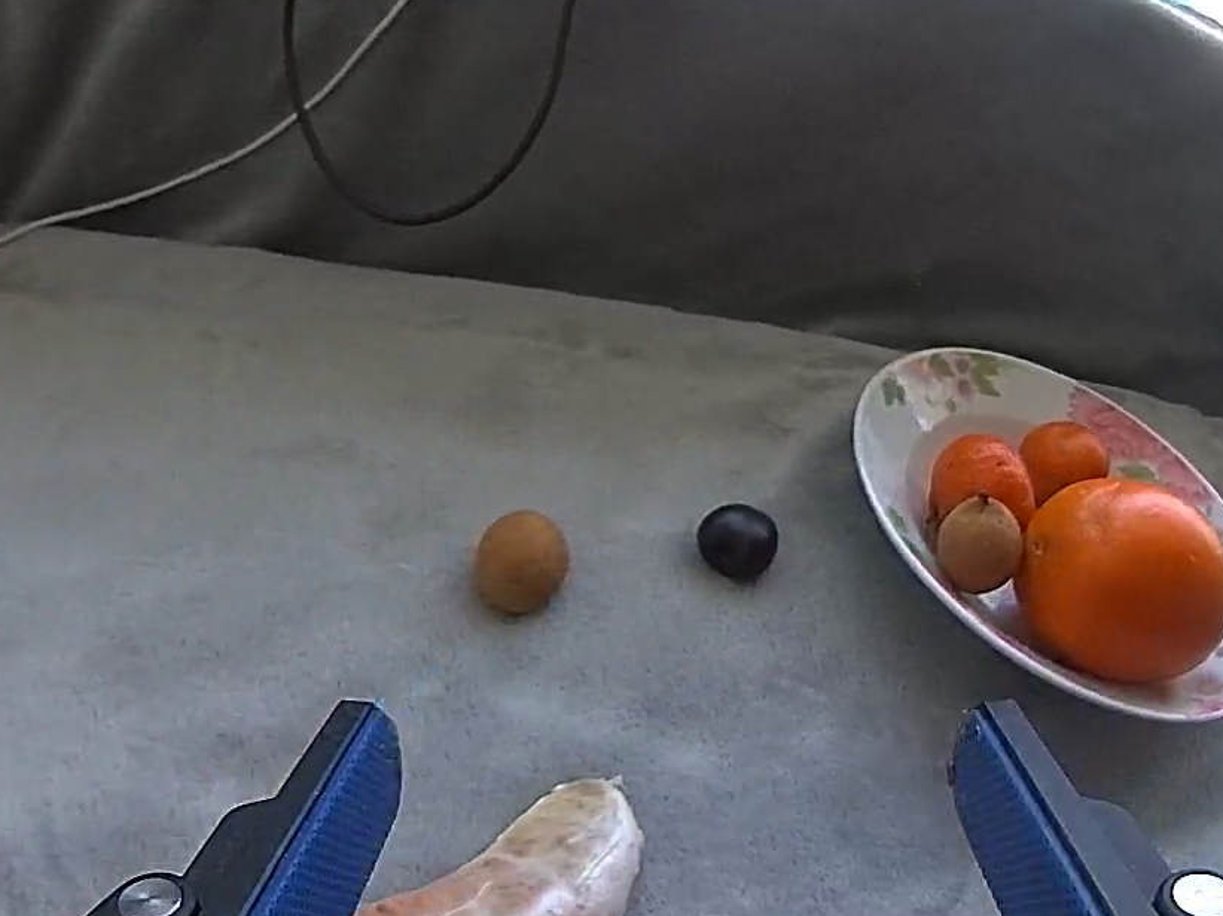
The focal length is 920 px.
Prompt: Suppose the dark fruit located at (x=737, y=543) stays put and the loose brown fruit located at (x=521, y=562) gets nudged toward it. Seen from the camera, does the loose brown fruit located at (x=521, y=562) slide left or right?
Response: Right

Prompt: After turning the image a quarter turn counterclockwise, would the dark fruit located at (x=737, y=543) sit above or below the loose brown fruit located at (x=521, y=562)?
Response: Above

